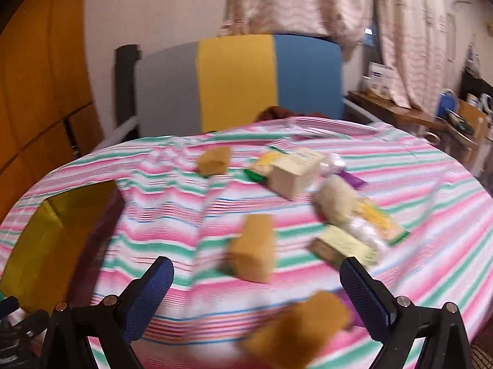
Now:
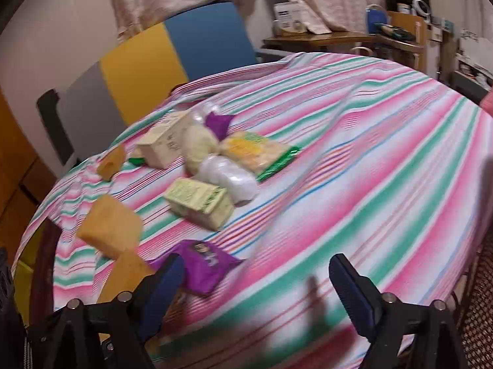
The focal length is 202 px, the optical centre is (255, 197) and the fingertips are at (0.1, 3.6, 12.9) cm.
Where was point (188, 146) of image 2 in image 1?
[341, 199]
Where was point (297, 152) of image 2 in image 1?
[407, 236]
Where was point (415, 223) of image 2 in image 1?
[459, 303]
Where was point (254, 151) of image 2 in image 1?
[384, 224]
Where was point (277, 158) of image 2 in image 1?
[398, 236]
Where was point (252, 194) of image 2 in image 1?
[381, 258]
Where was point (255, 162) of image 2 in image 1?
[385, 234]
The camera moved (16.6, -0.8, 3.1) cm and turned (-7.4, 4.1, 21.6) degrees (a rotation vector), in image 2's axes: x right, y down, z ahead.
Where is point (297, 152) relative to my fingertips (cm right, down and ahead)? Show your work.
Same point in image 1: (407, 236)
Lens distortion: too large to triangulate
Estimated depth: about 22.4 cm
Right of the camera: about 4.8 cm
Down from the camera: about -5.2 cm
From the fingertips = (right, down, depth) - fingertips = (4.8, -5.2, 22.4) - (0.1, 3.6, 12.9) = (4.7, -8.8, 9.5) cm
Between the fingers? no
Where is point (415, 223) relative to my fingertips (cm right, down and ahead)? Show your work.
Same point in image 1: (459, 303)
Lens distortion: too large to triangulate
Estimated depth: about 14.0 cm
Right of the camera: about 14.5 cm
Down from the camera: about 2.4 cm
From the fingertips = (right, down, depth) - fingertips = (14.5, 2.4, 14.0) - (0.1, 3.6, 12.9) = (14.4, -1.2, 1.1) cm
Between the fingers? no
